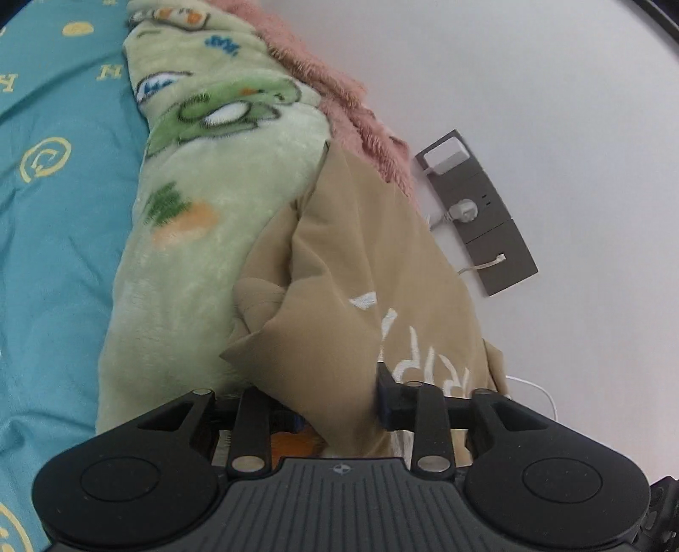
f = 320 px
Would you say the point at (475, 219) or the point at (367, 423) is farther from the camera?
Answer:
The point at (475, 219), I'd say.
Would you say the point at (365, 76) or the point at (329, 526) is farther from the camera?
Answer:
The point at (365, 76), I'd say.
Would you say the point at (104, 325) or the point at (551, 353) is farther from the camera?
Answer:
The point at (551, 353), I'd say.
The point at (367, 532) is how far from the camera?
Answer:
The depth is 0.042 m.
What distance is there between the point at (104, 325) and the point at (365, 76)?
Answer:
I get 0.623 m.
